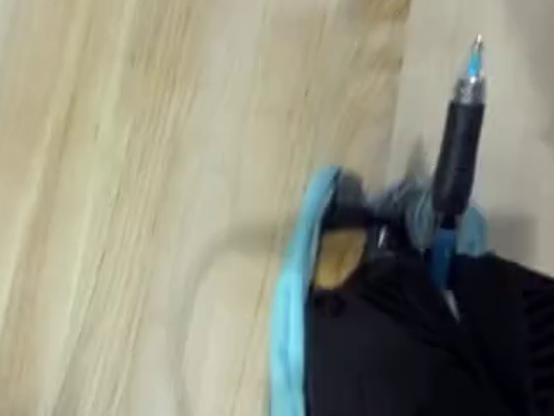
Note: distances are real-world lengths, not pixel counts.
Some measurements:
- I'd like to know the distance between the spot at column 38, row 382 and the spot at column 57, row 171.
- 13.4 cm.
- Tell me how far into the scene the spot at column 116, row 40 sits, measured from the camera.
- 42.8 cm.
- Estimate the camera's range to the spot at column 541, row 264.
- 34.8 cm.
